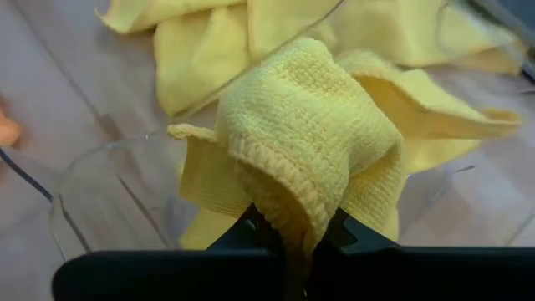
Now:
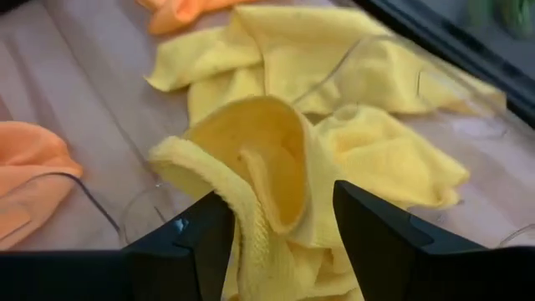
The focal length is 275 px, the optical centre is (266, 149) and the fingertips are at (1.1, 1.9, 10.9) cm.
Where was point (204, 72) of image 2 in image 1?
[174, 10]
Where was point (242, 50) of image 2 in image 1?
out of view
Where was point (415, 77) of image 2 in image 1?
[432, 18]
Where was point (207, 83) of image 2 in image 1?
[178, 24]
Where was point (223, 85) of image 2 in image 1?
[198, 27]
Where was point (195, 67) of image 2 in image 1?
[161, 4]
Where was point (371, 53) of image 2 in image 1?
out of view
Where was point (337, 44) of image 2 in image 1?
out of view
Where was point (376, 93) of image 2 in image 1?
[381, 40]
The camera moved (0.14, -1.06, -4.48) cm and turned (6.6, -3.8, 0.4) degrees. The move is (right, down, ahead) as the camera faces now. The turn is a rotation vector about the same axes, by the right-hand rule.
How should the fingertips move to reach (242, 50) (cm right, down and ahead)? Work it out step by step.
Match in image 1: out of view, so can't triangulate
Estimated depth ≈ 33.2 cm
Right of the camera = (x − centre x) × depth ÷ focal length = (242 − 266) × 33.2 ÷ 275 = -2.9 cm
Down from the camera = (y − centre y) × depth ÷ focal length = (50 − 149) × 33.2 ÷ 275 = -12.0 cm
From the fingertips = (right, down, depth) − fingertips = (-2.9, -12.0, 33.2) − (1.1, 1.9, 10.9) = (-4.0, -13.9, 22.3) cm
Between the fingers? no
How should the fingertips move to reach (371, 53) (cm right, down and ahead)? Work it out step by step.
Match in image 1: out of view, so can't triangulate
Estimated depth ≈ 30.9 cm
Right of the camera ≈ 12.0 cm
Down from the camera ≈ -10.8 cm
From the fingertips = (right, down, depth) − fingertips = (12.0, -10.8, 30.9) − (1.1, 1.9, 10.9) = (10.9, -12.7, 20.0) cm
Between the fingers? no
